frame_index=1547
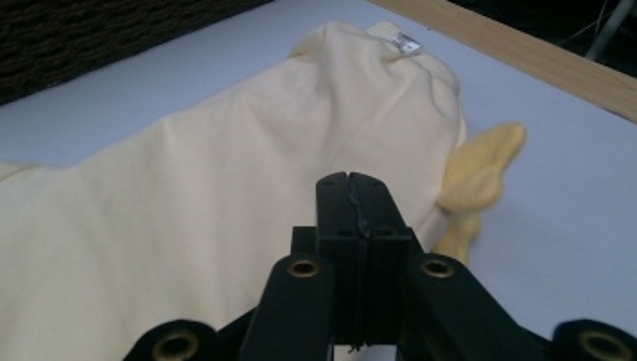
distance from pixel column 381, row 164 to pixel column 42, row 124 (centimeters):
20.8
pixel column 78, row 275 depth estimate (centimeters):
13.9
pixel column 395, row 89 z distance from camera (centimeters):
19.3
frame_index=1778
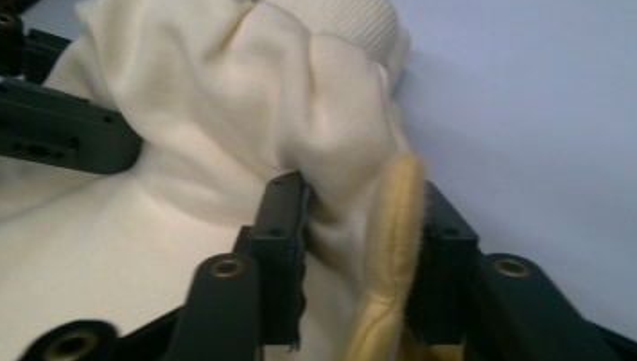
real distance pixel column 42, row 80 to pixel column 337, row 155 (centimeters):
10.0
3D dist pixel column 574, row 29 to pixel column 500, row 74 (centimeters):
3.3
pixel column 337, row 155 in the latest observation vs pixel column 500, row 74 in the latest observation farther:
pixel column 500, row 74 in the latest observation
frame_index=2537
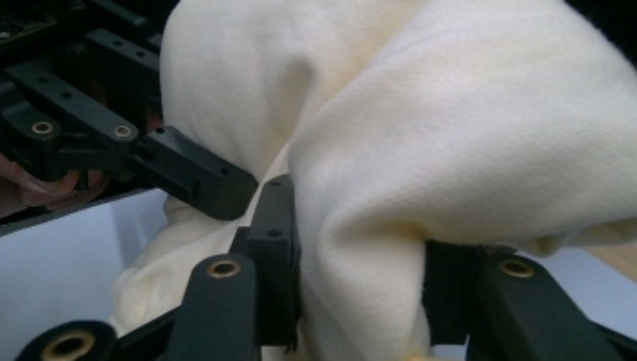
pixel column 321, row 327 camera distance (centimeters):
7.5
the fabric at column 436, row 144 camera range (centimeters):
6.3
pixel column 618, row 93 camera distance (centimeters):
6.1
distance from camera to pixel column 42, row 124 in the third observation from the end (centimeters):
23.6
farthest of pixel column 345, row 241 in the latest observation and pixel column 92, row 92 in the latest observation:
pixel column 92, row 92 in the latest observation
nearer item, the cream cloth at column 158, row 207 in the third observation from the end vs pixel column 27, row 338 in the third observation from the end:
pixel column 27, row 338 in the third observation from the end
